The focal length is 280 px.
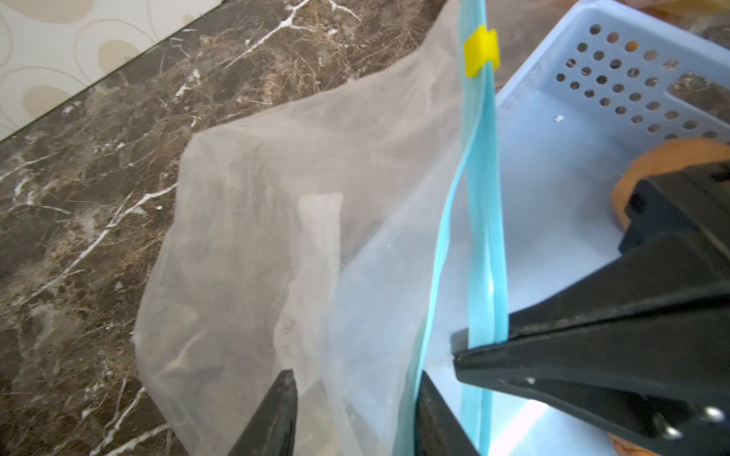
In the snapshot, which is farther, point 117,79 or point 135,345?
point 117,79

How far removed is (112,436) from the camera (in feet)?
0.75

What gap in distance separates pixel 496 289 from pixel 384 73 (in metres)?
0.30

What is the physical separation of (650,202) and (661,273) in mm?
34

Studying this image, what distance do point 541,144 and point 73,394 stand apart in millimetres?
496

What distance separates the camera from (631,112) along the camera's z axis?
26.1 cm

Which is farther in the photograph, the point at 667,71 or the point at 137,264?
the point at 137,264

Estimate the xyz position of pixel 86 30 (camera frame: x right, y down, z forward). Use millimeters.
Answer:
(-369, -244, 347)

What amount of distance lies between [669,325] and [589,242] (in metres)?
0.21

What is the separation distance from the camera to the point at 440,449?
0.218 ft

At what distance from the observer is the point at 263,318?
247 mm

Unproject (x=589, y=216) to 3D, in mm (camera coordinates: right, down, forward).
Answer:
(202, -10, 259)

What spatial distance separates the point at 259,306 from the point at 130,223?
0.584ft

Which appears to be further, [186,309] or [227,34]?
[227,34]

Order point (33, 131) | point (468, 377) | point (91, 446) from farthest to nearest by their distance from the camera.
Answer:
1. point (33, 131)
2. point (91, 446)
3. point (468, 377)

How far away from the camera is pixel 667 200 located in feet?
0.32

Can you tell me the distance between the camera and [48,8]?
1.034ft

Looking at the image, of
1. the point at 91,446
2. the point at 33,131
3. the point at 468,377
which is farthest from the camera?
the point at 33,131

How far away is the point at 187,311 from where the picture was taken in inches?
10.05

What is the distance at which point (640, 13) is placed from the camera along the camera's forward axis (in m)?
0.22

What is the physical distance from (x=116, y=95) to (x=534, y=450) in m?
0.57

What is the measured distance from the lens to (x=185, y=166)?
30.5cm

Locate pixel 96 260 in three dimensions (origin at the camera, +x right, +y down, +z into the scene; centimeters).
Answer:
(-28.4, 3.2, 27.8)
